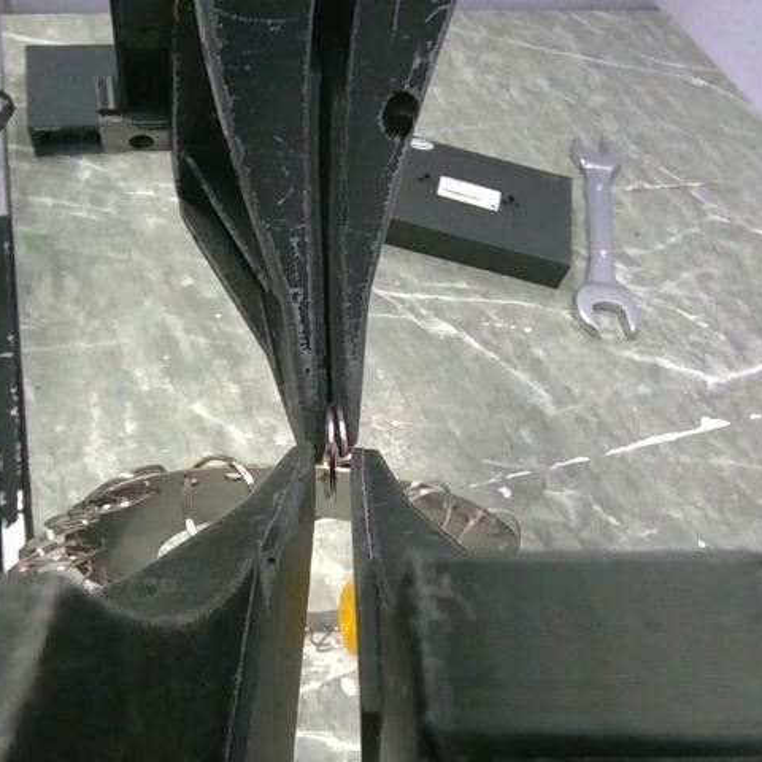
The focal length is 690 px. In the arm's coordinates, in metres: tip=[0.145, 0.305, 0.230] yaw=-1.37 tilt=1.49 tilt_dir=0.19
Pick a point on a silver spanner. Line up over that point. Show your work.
Silver spanner: at (604, 292)
Going straight down, the gripper lands at: (279, 684)
Error right in the picture ≈ 0.215 m
Error up in the picture ≈ 0.271 m
Picture right, in the arm's axes = (cos(yaw), sin(yaw)) = (cos(-1.37), sin(-1.37)) = (0.199, -0.980)
Picture up, in the arm's axes = (-sin(yaw), cos(yaw)) = (0.980, 0.199)
Move = error right × picture right + error up × picture up = 0.215 × (0.199, -0.980) + 0.271 × (0.980, 0.199) = (0.308, -0.157) m
Target = tip + move = (0.145, 0.305) + (0.308, -0.157) = (0.453, 0.148) m
Length of the move = √(0.308² + (-0.157)²) = 0.346 m
Lined up before the move (within 0.02 m)? 0.346 ≥ 0.02, so no
